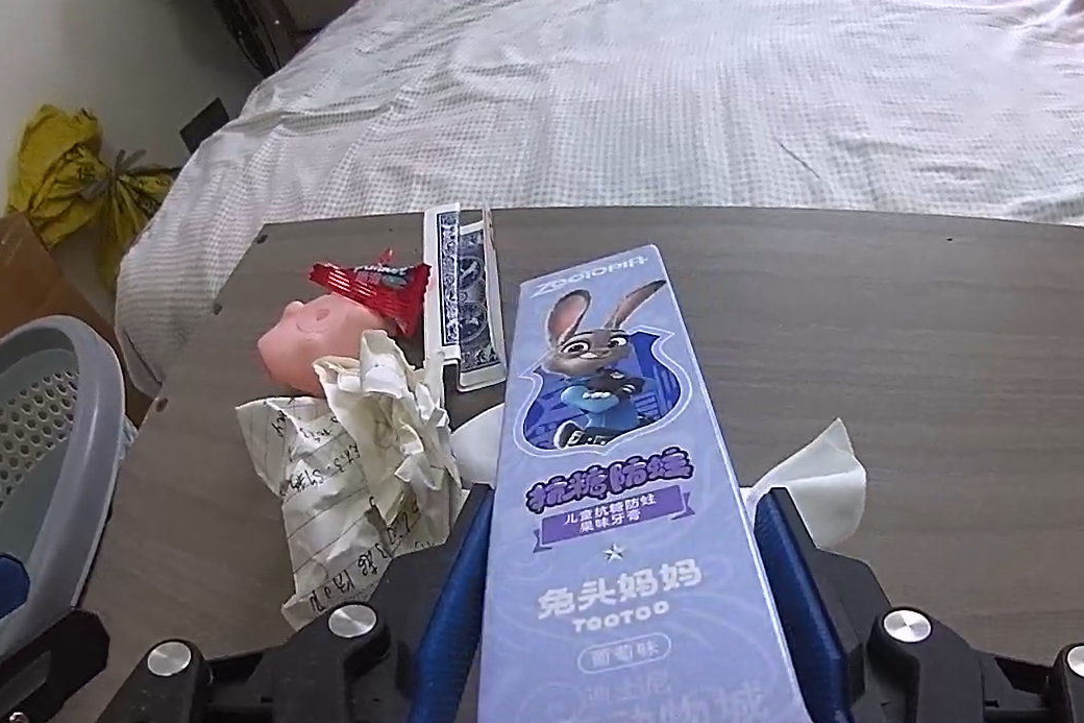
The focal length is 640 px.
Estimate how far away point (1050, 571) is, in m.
0.136
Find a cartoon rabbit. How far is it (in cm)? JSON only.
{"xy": [580, 354], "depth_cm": 14.6}
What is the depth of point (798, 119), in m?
0.436
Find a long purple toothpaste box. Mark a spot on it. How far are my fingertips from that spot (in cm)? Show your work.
Where the fingertips would meet: at (636, 515), depth ~ 12.9 cm
Long purple toothpaste box: at (638, 683), depth ~ 7.6 cm
Ahead = object depth - fingertip depth = 7.6 - 12.9 = -5.3 cm
Right of the fingertips ~ 0.0 cm
Down from the fingertips ~ 0.9 cm
Distance = sqrt(ahead**2 + right**2 + down**2) = sqrt((-5.3)**2 + 0.0**2 + 0.9**2) = 5.4 cm
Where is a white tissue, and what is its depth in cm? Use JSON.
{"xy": [829, 496], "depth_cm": 14.9}
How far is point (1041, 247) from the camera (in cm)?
20.3
